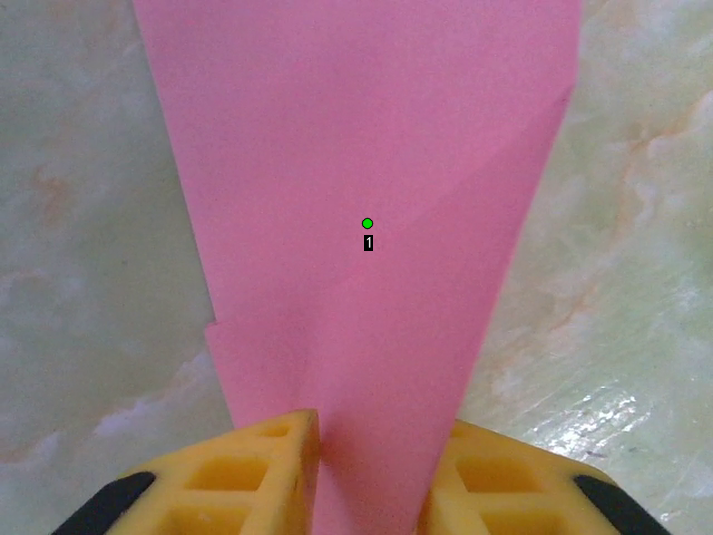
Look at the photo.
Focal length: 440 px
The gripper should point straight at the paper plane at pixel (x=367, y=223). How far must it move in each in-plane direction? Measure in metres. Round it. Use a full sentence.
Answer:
Lining the jaws up with the paper plane at pixel (x=367, y=223) requires a translation of 0.00 meters to the right and 0.03 meters up.
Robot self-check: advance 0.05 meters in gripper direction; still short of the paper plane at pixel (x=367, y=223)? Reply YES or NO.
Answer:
NO.
